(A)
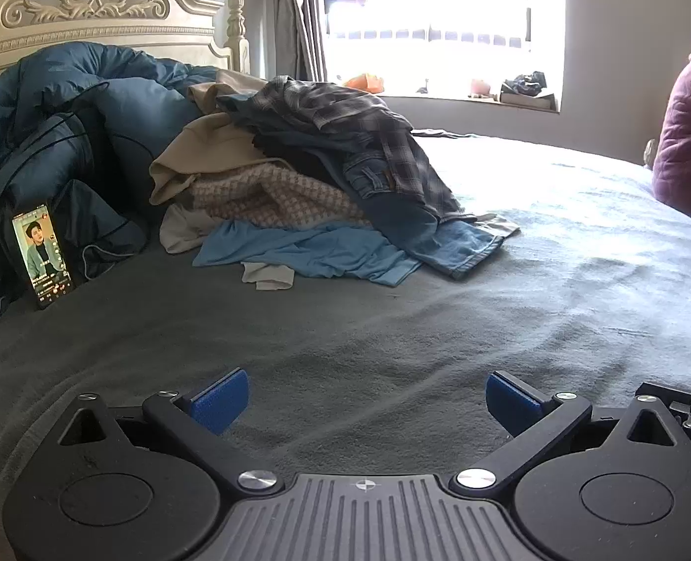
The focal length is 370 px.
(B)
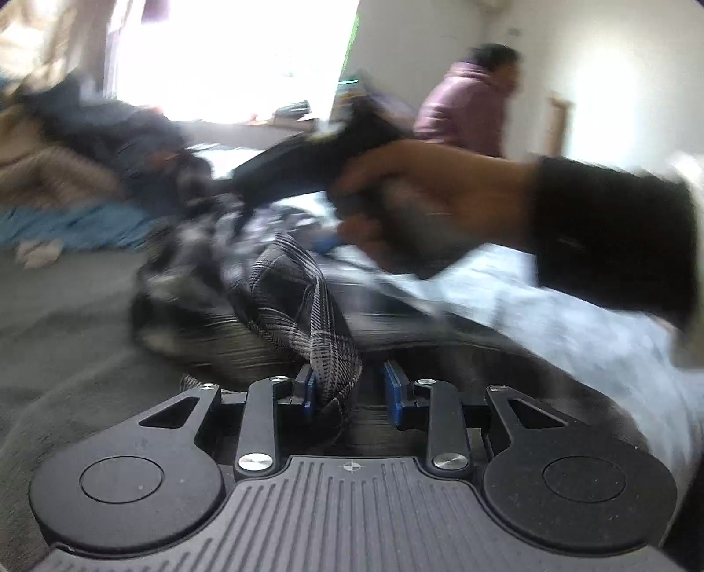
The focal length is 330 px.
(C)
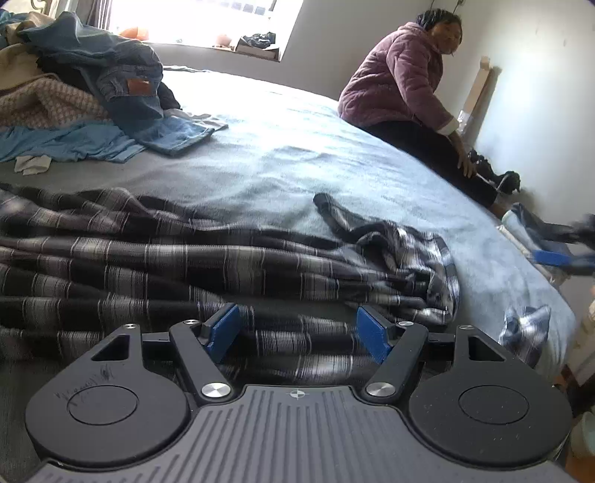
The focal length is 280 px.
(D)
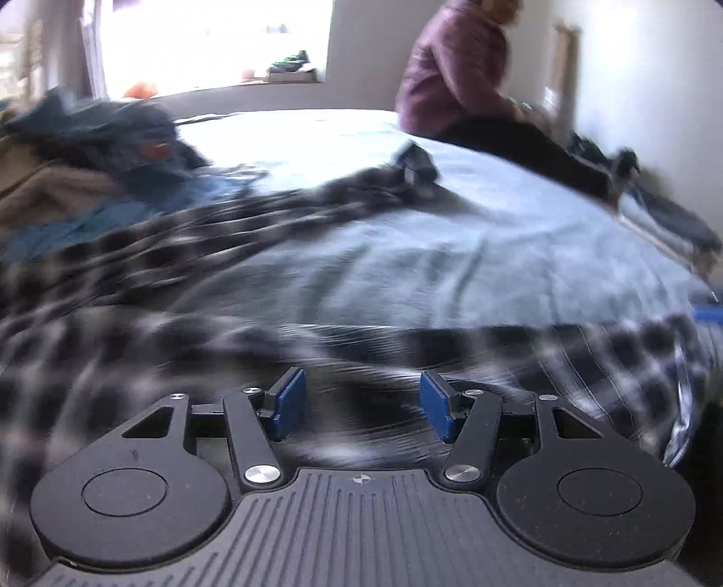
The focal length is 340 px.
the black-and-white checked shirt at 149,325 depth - 229 mm
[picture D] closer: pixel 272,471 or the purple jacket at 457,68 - Pixel 272,471
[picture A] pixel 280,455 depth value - 238 mm
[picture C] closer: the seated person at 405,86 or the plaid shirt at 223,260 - The plaid shirt
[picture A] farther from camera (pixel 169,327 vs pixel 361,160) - Pixel 361,160
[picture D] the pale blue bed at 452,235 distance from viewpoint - 396 mm
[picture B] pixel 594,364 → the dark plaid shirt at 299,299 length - 305 mm
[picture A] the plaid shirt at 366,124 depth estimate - 548 mm
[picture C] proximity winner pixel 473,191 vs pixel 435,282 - Pixel 435,282
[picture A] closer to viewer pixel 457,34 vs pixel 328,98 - Pixel 328,98
